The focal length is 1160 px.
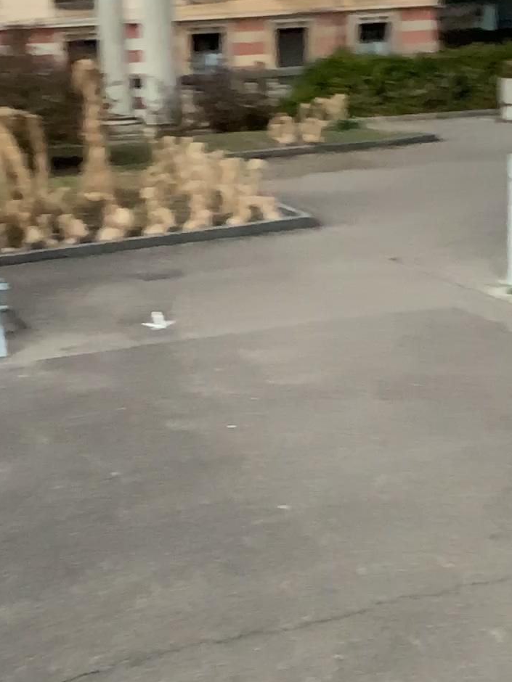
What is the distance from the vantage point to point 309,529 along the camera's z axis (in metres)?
3.51

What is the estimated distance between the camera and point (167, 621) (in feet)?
9.84

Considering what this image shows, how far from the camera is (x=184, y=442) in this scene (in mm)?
4334

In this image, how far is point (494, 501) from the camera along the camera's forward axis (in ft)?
11.7

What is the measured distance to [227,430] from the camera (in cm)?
441

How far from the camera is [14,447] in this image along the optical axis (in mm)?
4402

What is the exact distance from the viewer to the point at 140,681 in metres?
2.73

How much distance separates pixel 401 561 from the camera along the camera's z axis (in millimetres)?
3237
